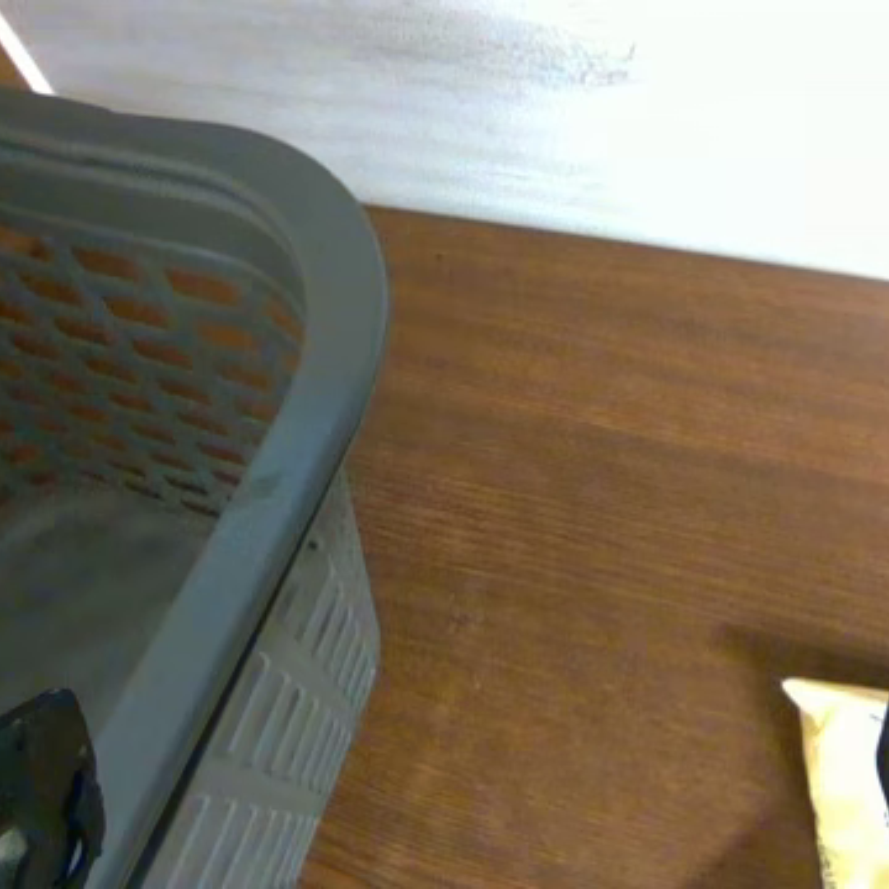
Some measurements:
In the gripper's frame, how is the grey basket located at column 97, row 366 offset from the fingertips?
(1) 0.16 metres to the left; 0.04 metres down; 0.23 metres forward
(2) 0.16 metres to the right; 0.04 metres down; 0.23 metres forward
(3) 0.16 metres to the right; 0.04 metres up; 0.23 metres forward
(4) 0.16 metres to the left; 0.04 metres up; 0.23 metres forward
(1) 0.16 metres to the left; 0.04 metres down; 0.23 metres forward
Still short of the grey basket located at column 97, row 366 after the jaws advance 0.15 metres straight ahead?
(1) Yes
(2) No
(1) Yes
